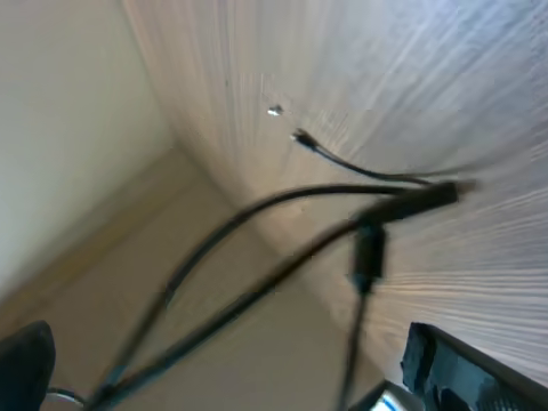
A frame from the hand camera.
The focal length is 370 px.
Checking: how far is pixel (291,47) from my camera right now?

Depth: 26.5 cm.

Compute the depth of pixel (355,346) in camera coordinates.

90.0 cm from the camera.

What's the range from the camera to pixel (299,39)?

I'd say 25.0 cm.

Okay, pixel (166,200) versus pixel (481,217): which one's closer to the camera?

Pixel (481,217) is in front.

